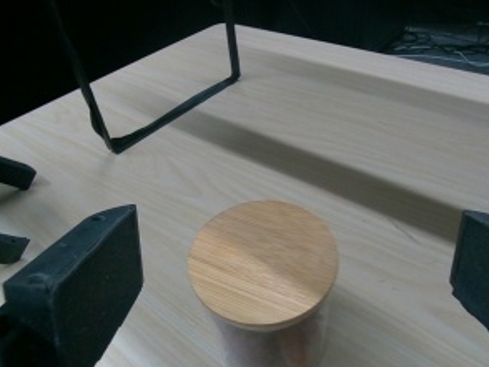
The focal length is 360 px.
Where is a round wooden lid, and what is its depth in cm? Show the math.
Location: (263, 254)
Endpoints: (188, 264), (336, 264)
Apparent size = 336 − 188 = 148 px
Real size ≈ 6.4 cm
Distance from the camera = focal length × real size ÷ apparent size = 360 × 6.4 ÷ 148 = 15.6 cm
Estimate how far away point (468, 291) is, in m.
0.084
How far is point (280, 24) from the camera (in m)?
1.792
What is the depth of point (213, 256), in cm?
16.1
